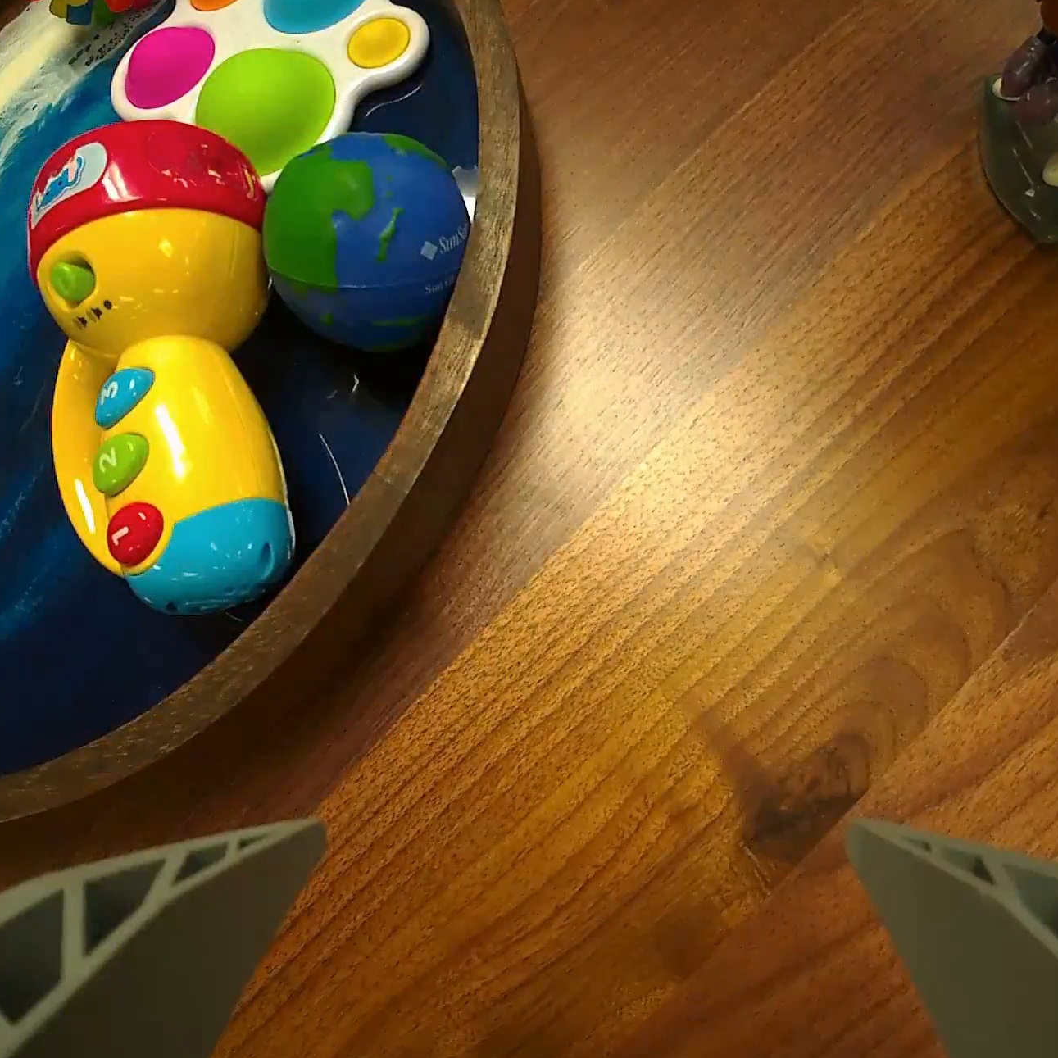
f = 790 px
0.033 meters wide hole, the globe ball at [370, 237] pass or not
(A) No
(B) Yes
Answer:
(A)
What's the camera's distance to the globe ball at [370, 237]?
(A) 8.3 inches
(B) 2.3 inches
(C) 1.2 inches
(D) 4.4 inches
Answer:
(A)
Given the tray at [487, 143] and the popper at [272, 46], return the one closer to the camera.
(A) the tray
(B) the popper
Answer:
(A)
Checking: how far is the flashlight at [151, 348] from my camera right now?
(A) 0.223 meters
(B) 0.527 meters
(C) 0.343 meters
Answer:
(A)
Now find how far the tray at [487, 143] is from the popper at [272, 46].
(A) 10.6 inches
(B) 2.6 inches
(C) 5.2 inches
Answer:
(C)
